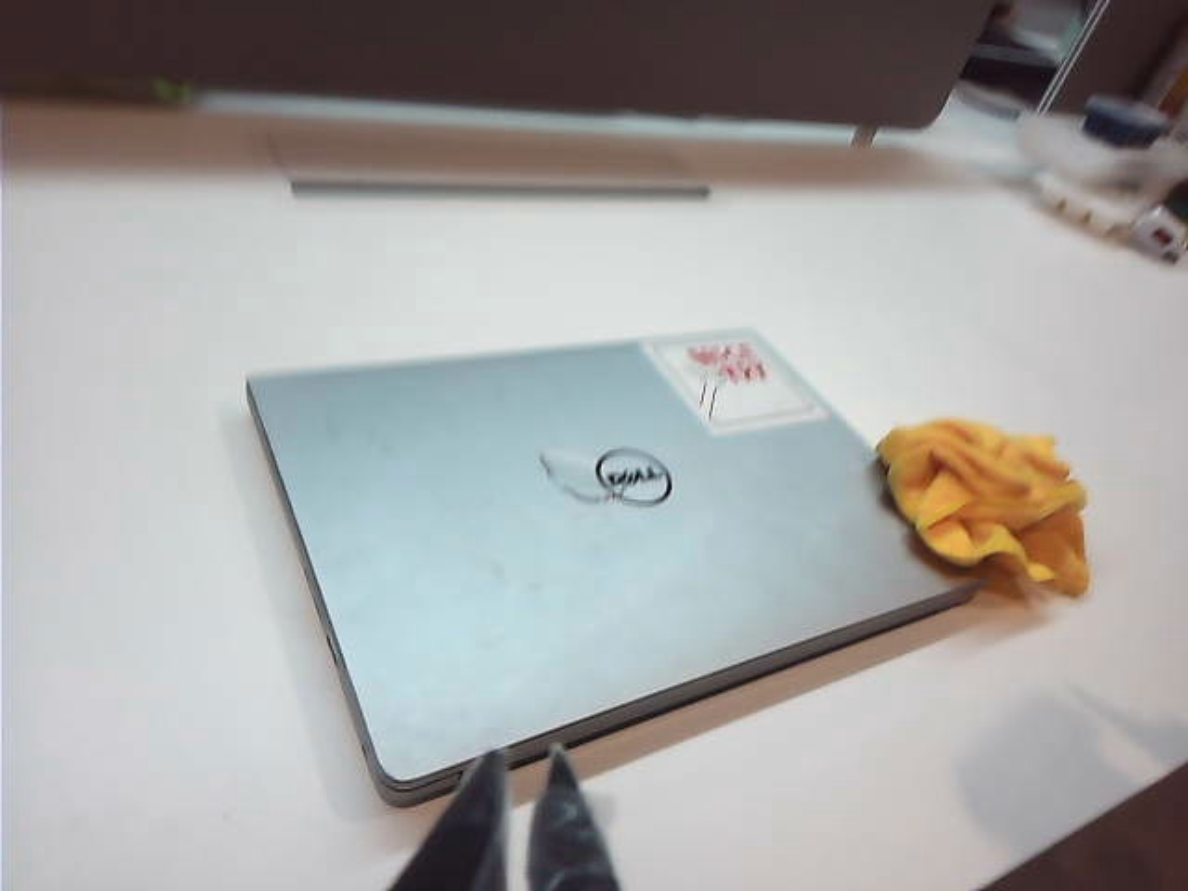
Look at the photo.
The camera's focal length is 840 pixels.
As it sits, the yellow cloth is 5 centimetres tall.
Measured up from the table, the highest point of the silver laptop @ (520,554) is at 2 centimetres.
